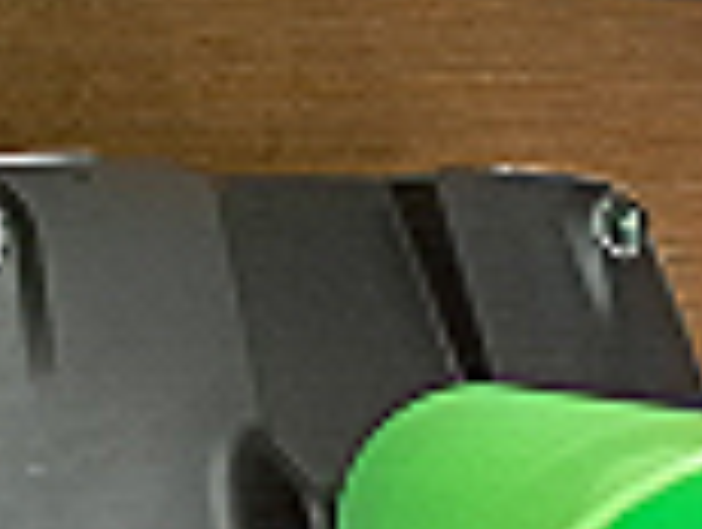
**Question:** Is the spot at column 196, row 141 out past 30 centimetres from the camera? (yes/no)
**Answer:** yes

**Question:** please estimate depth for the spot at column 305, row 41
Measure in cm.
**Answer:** 89.8 centimetres, roughly.

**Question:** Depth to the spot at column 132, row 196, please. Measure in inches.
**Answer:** Approximately 20.5 inches.

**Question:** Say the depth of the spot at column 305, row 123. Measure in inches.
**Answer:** Approximately 32.7 inches.

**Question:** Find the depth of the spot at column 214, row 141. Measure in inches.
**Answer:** 29.2 inches from the camera.

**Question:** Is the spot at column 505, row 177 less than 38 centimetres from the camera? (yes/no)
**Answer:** no

